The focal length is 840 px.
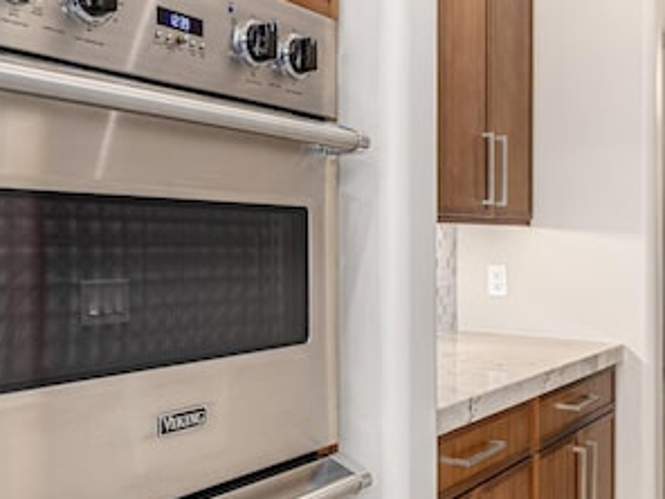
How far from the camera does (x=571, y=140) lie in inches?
117

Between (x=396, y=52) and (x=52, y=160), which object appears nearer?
(x=52, y=160)

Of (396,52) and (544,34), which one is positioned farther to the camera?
(544,34)

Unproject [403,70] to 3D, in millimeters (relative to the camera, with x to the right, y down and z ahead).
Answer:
(124, -316, 1494)

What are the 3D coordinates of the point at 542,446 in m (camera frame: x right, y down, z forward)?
(0.56, 0.53, 2.30)

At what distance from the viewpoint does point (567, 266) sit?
298 cm

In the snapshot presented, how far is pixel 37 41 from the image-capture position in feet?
3.25

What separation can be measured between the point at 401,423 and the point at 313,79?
2.05 ft

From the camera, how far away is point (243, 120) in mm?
1219

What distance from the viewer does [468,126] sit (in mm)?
2545

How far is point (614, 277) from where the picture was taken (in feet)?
9.49

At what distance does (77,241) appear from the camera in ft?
3.45

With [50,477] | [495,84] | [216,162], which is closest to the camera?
[50,477]

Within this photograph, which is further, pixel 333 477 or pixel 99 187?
pixel 333 477

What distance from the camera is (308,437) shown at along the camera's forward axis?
1436 mm

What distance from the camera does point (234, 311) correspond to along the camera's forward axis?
1303 mm

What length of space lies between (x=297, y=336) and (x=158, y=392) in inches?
12.8

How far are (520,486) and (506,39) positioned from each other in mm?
1454

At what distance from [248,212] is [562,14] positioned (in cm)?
206

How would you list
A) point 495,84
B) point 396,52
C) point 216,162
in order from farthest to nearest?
point 495,84 > point 396,52 > point 216,162

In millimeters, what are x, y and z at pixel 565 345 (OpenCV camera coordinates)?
(764, 315, 2821)

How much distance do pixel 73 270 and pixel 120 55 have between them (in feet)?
0.95

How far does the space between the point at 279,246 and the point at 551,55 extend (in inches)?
77.1
